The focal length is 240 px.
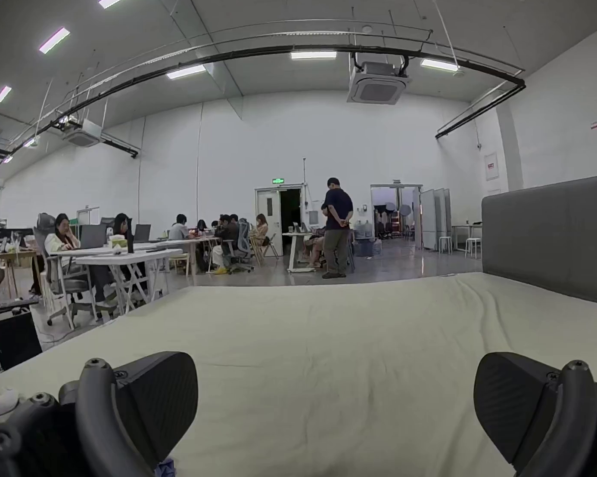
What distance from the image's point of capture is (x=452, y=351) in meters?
0.515

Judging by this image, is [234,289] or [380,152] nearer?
[234,289]

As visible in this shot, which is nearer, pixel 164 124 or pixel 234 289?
pixel 234 289

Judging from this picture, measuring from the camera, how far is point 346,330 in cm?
77.0

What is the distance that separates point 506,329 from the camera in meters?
0.535

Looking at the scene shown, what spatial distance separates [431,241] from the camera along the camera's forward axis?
6.388 metres

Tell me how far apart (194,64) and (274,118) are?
4.066 metres

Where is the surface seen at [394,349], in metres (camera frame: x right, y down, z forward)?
(0.255, 0.309, 0.596)

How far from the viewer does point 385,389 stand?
42.7 cm

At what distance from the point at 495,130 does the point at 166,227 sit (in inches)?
442.80

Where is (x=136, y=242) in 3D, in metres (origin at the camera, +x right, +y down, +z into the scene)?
(-1.856, 0.056, 2.440)

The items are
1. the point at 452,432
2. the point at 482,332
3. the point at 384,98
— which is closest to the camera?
the point at 452,432

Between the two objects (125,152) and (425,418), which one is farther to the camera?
(125,152)

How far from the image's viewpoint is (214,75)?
4968 mm

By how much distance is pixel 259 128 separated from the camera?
23.684 feet

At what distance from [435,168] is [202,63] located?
7.166m

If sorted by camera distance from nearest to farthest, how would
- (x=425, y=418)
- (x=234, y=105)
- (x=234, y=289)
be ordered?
(x=425, y=418)
(x=234, y=289)
(x=234, y=105)

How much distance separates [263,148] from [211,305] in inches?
271.40

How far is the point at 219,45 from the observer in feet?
14.862

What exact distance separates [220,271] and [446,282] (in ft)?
14.245

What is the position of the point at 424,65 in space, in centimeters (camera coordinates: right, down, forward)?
(324.4, -473.4, 490.8)

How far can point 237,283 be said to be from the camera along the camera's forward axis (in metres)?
4.022

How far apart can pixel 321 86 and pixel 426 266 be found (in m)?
6.193
